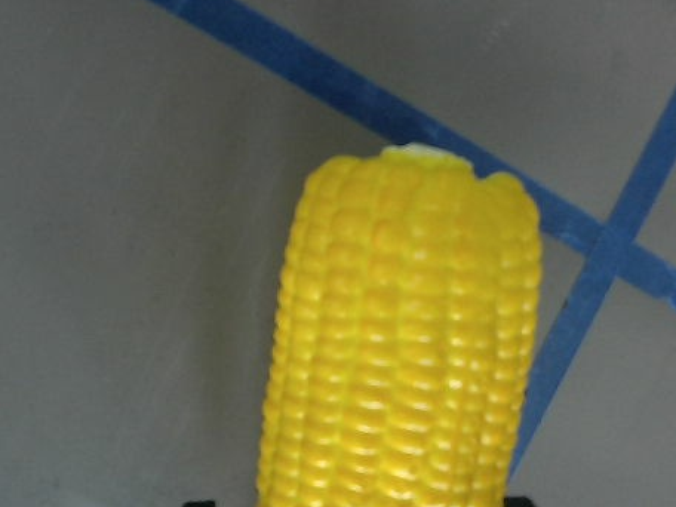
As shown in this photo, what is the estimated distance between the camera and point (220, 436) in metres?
0.159

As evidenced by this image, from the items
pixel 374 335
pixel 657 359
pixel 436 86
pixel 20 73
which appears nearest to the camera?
pixel 374 335

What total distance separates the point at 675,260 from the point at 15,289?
165 mm

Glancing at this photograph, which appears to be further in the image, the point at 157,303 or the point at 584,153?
the point at 584,153

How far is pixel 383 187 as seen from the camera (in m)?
0.126

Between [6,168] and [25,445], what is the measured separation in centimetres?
6.1

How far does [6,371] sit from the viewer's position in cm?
14.6

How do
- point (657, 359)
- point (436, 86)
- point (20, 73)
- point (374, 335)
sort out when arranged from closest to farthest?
point (374, 335)
point (20, 73)
point (436, 86)
point (657, 359)

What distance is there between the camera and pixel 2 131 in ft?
0.468

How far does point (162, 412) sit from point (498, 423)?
7.6 cm

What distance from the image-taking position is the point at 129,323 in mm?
152

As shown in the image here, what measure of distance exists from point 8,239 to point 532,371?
0.131 meters

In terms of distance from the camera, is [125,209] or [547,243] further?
[547,243]

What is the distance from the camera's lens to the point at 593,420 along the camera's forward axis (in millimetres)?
185

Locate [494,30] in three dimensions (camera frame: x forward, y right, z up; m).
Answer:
(0.169, 0.037, 0.053)

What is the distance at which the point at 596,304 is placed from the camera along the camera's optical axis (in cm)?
18.3

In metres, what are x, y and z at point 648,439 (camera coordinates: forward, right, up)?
(0.190, 0.085, -0.051)

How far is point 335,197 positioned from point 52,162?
0.064m

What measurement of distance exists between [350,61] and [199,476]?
0.339 ft

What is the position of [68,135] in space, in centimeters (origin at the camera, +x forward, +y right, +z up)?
(14.6, -5.8, 2.5)

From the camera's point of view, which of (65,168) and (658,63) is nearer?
(65,168)

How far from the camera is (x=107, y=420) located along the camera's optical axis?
0.500 feet

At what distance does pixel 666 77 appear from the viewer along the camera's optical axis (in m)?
0.182
